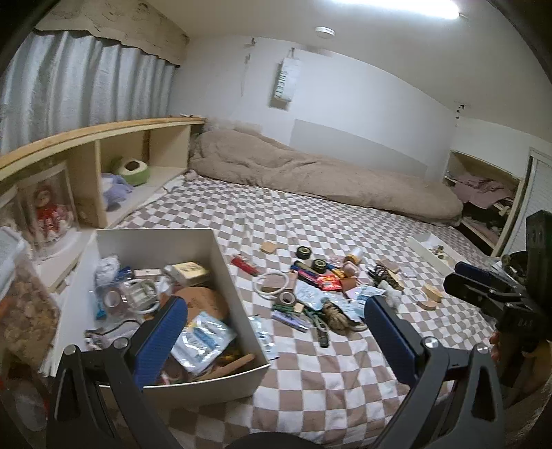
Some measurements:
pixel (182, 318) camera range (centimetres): 9.9
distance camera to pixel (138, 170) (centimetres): 70.3
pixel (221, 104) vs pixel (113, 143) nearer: pixel (113, 143)
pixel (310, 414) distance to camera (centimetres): 24.0
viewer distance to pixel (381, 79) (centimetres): 104.9
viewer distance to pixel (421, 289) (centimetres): 58.1
